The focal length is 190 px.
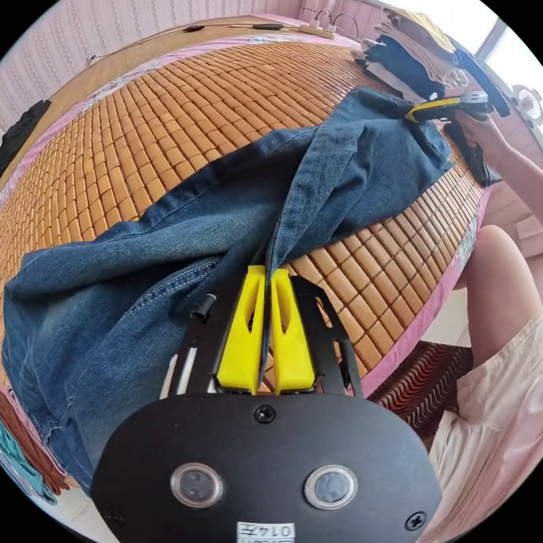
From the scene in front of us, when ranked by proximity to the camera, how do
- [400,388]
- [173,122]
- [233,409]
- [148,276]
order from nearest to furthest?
[233,409]
[148,276]
[173,122]
[400,388]

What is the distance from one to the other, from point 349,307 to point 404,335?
104 mm

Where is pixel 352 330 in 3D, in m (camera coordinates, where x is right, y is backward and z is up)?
(0.097, -0.211, -0.071)

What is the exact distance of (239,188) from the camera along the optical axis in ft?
0.706

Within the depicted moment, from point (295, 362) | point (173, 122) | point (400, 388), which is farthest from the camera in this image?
point (400, 388)

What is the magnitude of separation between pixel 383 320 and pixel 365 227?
0.127m

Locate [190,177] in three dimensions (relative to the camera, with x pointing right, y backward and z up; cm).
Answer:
(-10.7, -21.6, 12.2)

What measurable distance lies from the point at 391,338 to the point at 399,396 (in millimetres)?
330

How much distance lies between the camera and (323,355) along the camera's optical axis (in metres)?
0.070

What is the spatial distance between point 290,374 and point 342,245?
0.654 ft

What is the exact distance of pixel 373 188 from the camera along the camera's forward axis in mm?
232

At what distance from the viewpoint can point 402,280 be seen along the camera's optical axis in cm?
23.1

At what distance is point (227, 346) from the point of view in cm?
7.3

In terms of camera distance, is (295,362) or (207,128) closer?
(295,362)

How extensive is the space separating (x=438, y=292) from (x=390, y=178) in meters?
0.201

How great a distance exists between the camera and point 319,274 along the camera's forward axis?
22.0 cm

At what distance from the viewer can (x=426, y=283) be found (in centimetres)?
23.4

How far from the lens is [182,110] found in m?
0.265

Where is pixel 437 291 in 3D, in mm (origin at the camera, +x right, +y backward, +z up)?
(273, -240, -34)

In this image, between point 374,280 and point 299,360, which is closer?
point 299,360

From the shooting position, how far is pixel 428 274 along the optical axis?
0.237 meters

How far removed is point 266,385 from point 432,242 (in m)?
0.336
